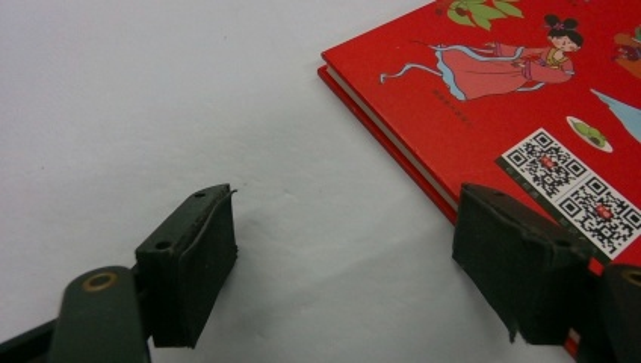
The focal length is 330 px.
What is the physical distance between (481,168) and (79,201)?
135 millimetres

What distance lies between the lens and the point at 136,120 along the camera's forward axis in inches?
4.96

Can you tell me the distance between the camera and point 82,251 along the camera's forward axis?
0.103 meters

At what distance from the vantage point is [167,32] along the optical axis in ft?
0.487

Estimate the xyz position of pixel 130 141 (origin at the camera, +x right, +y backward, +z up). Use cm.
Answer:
(-7.1, -12.2, 1.5)

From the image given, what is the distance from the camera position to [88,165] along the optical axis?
117 mm

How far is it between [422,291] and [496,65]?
3.63 inches

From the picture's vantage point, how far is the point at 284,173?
11.7 cm

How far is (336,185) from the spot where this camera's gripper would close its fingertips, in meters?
0.008

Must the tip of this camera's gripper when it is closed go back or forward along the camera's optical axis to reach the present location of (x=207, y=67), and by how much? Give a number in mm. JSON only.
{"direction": "forward", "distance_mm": 26}

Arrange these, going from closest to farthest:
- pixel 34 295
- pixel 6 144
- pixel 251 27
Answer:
1. pixel 34 295
2. pixel 6 144
3. pixel 251 27

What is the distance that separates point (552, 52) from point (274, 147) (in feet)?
0.388

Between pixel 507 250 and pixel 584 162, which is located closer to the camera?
pixel 507 250

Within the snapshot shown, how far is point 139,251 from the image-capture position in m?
0.062

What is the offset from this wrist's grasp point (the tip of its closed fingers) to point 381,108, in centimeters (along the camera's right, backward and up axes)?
(1.2, -0.5, 3.4)

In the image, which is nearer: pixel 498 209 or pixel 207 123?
pixel 498 209

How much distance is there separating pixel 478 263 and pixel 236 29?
5.46 inches

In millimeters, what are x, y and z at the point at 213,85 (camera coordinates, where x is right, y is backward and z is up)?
(-44, -135, 40)

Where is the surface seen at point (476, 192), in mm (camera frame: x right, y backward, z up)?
(39, -81, -3)

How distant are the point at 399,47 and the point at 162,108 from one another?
0.321 feet

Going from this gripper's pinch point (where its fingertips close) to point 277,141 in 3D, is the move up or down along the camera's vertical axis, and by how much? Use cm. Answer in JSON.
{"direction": "up", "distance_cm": 2.3}

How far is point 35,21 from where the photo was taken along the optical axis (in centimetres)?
15.0

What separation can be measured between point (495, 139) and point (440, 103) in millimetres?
23

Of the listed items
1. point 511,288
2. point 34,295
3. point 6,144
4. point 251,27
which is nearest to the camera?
point 511,288

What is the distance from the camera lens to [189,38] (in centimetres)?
14.7

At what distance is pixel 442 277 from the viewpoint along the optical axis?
101mm

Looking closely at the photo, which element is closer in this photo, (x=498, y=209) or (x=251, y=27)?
(x=498, y=209)
